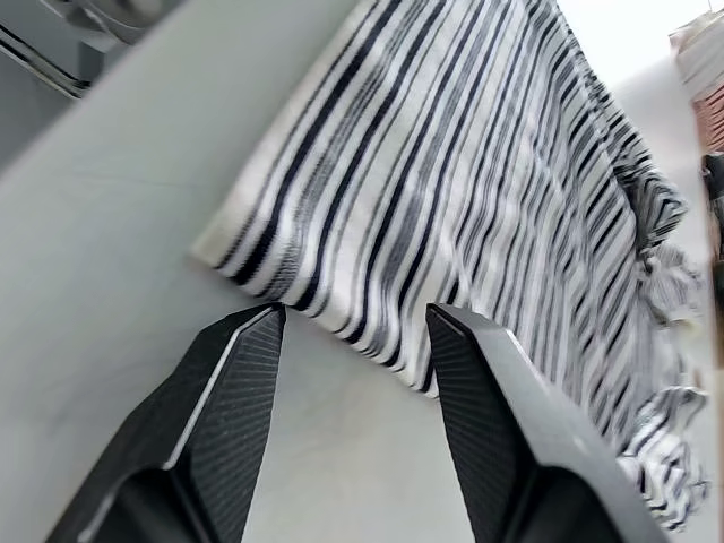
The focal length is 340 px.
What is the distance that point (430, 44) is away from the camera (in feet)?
0.499

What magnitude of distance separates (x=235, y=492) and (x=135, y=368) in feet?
0.131

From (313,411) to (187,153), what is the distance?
0.269 ft

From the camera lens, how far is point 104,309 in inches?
3.20

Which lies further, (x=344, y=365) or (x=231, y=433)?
(x=344, y=365)

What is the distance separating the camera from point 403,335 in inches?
4.71

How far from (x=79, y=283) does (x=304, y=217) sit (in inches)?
2.18

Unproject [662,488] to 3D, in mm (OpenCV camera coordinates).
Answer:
(199, 129, 223)

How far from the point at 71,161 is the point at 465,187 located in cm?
14.1

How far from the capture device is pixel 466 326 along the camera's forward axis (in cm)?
7.4

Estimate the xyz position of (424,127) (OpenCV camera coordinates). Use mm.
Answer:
(27, -68, 143)

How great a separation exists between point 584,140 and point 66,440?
1.048 feet

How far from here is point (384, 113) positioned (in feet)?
0.413

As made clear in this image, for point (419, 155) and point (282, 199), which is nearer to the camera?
point (282, 199)

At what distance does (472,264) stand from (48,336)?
14.5cm

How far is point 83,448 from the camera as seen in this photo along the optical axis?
7.6cm

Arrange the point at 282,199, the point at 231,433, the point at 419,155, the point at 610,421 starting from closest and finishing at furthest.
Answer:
the point at 231,433 < the point at 282,199 < the point at 419,155 < the point at 610,421

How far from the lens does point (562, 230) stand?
8.94 inches

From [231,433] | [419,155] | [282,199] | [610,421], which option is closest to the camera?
[231,433]

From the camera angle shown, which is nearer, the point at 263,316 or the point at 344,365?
the point at 263,316

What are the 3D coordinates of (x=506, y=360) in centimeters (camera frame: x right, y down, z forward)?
(2.7, 1.3, 6.4)

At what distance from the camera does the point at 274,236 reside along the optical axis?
0.292ft

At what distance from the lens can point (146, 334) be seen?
84 mm
